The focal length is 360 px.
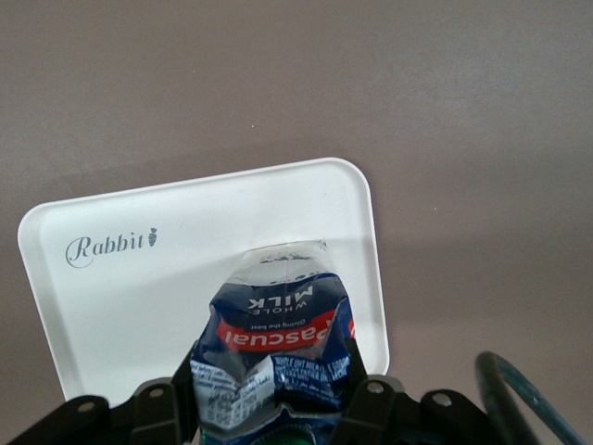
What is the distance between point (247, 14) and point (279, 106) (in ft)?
0.249

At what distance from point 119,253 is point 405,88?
28.4 centimetres

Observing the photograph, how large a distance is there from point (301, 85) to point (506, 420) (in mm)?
268

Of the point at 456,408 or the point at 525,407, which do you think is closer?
the point at 456,408

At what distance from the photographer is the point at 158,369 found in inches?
13.16

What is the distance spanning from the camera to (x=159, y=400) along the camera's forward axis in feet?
0.357

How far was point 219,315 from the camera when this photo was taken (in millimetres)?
168

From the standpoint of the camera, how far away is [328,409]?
124 millimetres

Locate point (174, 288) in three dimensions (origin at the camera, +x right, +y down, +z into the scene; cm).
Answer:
(-11.1, 5.8, 32.1)

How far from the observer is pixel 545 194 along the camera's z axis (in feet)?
1.025

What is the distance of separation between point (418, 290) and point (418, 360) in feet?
0.228

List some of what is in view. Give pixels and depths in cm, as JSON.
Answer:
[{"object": "milk", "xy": [274, 356], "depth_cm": 13.1}]

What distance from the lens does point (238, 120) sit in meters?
0.300

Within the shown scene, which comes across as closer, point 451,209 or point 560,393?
point 451,209

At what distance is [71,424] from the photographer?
0.097m

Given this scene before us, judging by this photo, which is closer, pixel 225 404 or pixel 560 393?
pixel 225 404

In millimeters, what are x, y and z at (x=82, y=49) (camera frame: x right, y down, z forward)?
(-177, -143, 290)

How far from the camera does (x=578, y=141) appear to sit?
0.305 metres
